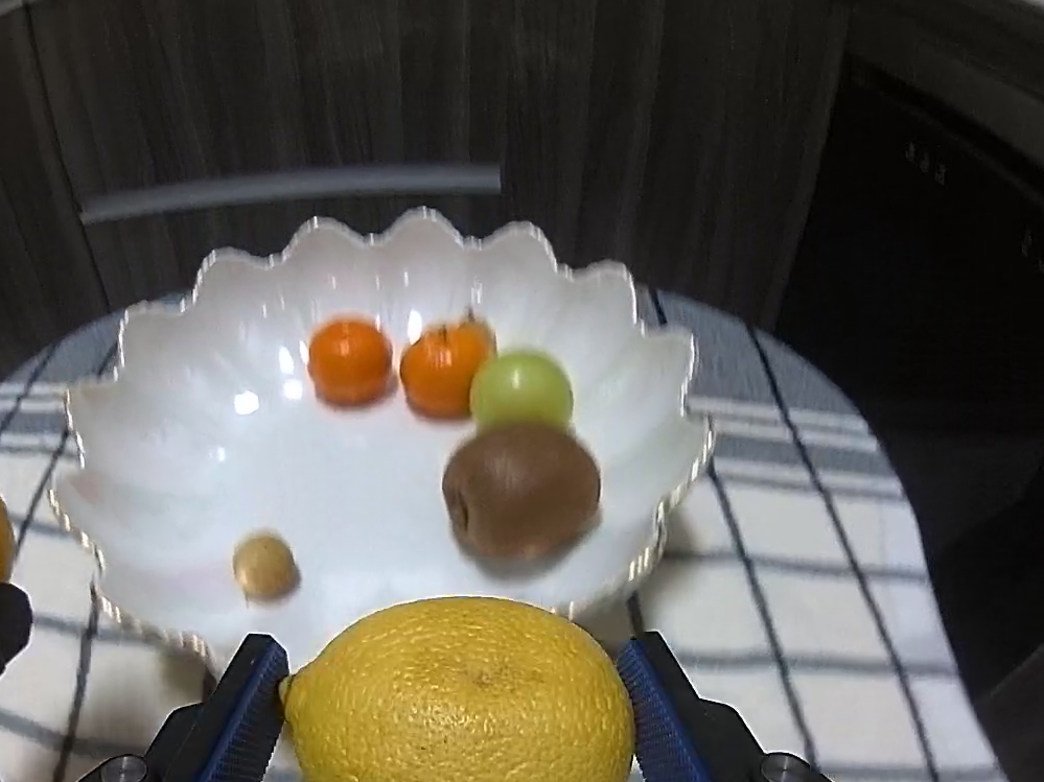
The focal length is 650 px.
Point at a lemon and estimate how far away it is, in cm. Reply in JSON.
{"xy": [462, 737], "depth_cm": 8.7}
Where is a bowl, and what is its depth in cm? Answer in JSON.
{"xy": [207, 440], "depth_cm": 31.5}
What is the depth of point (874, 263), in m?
0.558
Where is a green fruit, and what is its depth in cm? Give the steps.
Pixel: (520, 388)
Edges: (470, 390), (570, 387)
Span in pixels = sqrt((570 - 470)^2 + (390 - 387)^2) = 100 px
Real span: about 4.5 cm
Depth = focal length * real span / span in pixels = 650 * 4.5 / 100 = 29.2 cm
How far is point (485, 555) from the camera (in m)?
0.272
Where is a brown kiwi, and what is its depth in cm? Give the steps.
Pixel: (520, 492)
Edges: (450, 514), (596, 465)
Span in pixels = sqrt((596 - 450)^2 + (514 - 465)^2) = 154 px
Real span: about 6.1 cm
Depth = focal length * real span / span in pixels = 650 * 6.1 / 154 = 25.7 cm
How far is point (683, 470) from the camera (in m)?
0.229
